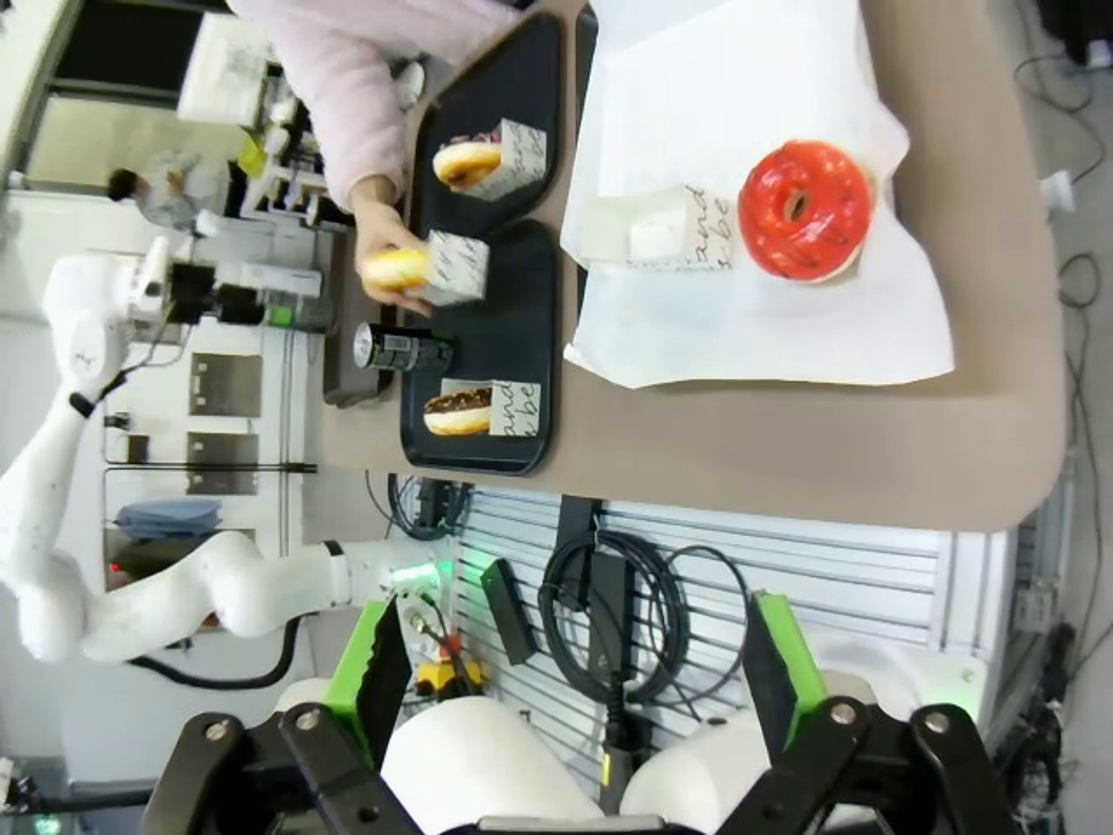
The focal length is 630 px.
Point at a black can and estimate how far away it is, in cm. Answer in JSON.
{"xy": [379, 347], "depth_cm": 68.7}
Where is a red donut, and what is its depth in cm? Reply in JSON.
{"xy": [806, 200], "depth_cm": 35.4}
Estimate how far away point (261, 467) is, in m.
4.060
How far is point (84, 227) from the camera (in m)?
3.174
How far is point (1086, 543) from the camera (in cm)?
89.1
